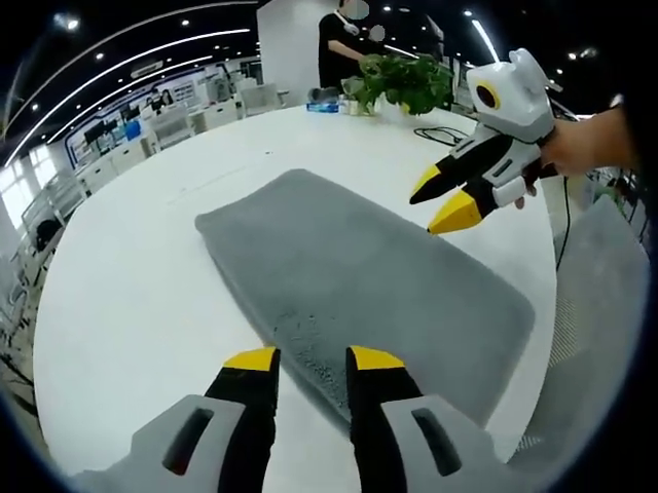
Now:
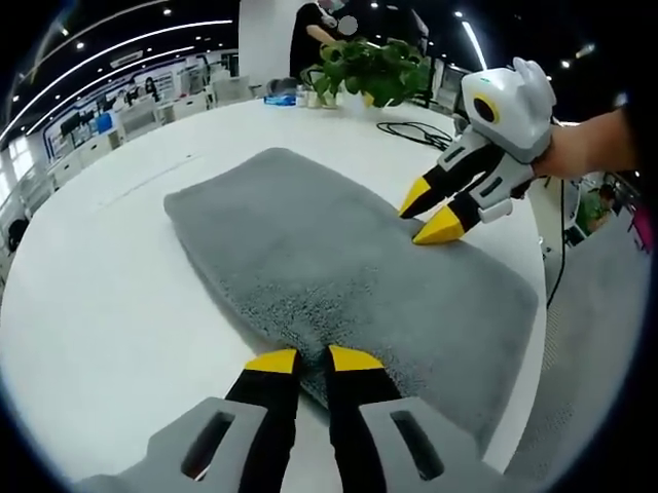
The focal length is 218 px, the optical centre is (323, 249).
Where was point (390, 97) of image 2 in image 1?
[423, 106]
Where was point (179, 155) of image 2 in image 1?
[253, 152]
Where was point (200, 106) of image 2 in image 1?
[231, 113]
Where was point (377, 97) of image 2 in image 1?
[413, 106]
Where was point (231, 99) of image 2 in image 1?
[260, 106]
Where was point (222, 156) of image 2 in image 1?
[299, 154]
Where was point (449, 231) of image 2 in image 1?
moved
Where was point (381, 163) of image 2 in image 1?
[427, 163]
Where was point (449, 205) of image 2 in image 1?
moved
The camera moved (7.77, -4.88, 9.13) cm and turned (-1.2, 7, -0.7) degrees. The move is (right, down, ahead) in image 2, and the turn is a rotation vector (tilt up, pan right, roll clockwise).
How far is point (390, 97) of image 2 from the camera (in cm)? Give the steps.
In image 1: (423, 106)
Lens distortion: too large to triangulate
Depth ≈ 47.8 cm
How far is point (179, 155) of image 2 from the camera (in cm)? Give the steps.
In image 1: (253, 152)
Lens distortion: too large to triangulate
Depth ≈ 34.9 cm
